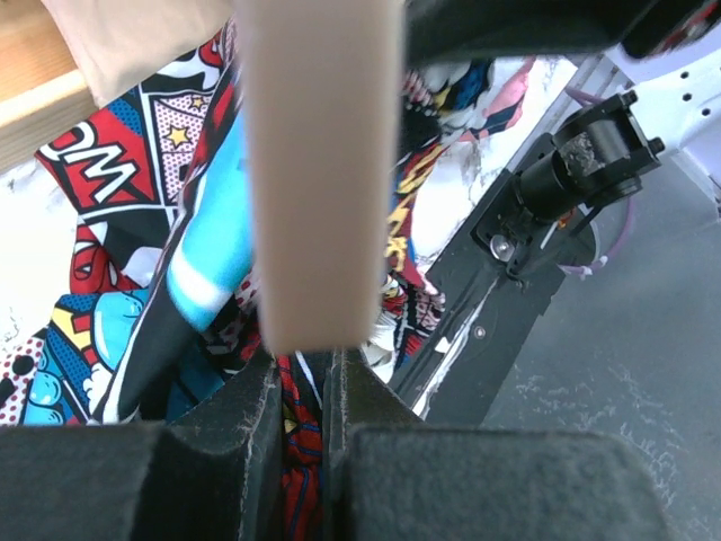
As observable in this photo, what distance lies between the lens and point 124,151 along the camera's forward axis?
0.33 metres

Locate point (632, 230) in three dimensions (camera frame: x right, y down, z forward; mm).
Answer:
(340, -50, 623)

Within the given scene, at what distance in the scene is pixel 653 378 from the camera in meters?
0.55

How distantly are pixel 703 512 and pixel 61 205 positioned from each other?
2.224 ft

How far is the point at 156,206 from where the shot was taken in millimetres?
333

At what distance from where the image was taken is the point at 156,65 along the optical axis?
367 millimetres

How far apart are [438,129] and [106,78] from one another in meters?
0.28

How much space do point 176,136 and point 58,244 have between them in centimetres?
11.6

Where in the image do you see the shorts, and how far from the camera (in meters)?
(108, 158), 0.326 meters

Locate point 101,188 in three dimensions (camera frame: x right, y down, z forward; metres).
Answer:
(-0.175, -0.055, 0.320)

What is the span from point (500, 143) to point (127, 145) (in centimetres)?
41.0

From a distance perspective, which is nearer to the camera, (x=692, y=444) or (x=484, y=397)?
(x=484, y=397)

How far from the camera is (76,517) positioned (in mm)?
29

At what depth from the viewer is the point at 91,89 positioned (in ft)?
1.10

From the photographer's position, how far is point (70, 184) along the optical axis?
0.31 meters

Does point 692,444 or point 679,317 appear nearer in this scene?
point 692,444

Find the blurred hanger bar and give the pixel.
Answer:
(317, 170)

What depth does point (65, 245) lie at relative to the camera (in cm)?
34.6

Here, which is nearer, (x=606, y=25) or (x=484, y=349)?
(x=606, y=25)
